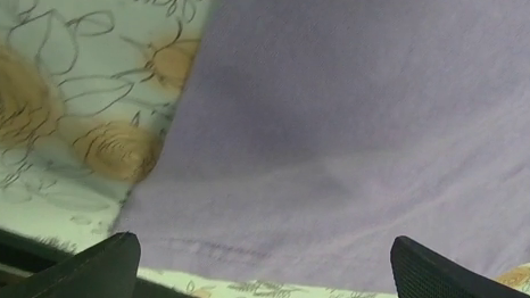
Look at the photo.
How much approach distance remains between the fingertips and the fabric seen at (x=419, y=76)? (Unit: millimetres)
24
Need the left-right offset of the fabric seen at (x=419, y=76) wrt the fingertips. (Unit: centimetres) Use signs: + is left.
-4.5
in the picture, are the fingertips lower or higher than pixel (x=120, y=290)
higher
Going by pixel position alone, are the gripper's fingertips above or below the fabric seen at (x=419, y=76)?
below
